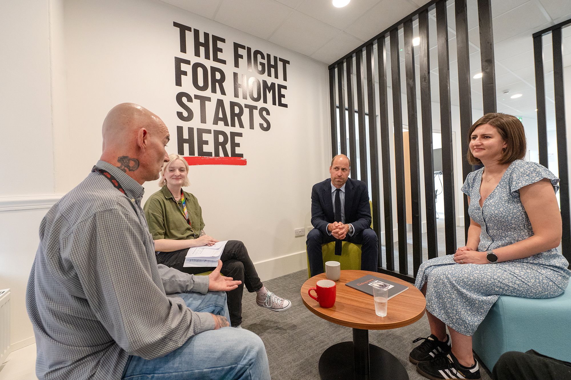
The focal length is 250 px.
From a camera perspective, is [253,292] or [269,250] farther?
[269,250]

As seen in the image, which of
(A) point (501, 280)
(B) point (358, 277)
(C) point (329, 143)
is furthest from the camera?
(C) point (329, 143)

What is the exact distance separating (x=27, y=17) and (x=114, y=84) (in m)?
0.61

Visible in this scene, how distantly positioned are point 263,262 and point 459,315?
2.03 m

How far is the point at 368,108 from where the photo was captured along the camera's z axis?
3104 millimetres

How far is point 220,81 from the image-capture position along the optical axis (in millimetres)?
2725

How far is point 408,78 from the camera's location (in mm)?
2666

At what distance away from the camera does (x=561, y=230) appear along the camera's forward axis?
1.28 metres

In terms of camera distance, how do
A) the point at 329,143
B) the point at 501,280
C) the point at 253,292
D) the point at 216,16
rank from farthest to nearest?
1. the point at 329,143
2. the point at 216,16
3. the point at 253,292
4. the point at 501,280

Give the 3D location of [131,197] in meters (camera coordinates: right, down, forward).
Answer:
(-0.58, 0.03, 0.95)

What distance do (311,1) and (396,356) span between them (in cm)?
306

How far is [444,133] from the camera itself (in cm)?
240

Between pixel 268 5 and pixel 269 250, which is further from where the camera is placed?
pixel 269 250

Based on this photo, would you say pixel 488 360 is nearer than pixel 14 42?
Yes

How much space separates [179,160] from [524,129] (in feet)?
7.68

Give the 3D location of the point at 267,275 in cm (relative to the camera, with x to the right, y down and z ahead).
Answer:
(-22, 101, 299)

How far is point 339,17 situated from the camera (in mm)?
2689

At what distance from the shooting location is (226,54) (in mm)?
2793

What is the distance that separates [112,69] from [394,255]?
167 inches

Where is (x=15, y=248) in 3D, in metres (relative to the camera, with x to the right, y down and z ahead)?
(-1.72, 0.37, 1.60)

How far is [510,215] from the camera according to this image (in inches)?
55.9

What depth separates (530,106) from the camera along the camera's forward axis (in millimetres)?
6195

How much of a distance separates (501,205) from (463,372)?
95 cm
